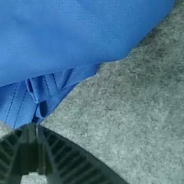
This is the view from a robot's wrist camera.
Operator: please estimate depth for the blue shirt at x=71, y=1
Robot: The image puts the blue shirt at x=71, y=1 at a depth of 164 mm.
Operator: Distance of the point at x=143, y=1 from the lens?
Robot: From the viewpoint of this photo, the point at x=143, y=1 is 167 mm away.
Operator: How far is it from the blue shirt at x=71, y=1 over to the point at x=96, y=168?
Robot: The segment joining the blue shirt at x=71, y=1 and the point at x=96, y=168 has a length of 95 mm.
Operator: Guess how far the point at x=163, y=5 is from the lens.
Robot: In this image, the depth of the point at x=163, y=5 is roughly 179 mm.
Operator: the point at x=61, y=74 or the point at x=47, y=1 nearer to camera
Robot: The point at x=61, y=74 and the point at x=47, y=1 differ in depth, and the closer of them is the point at x=47, y=1.
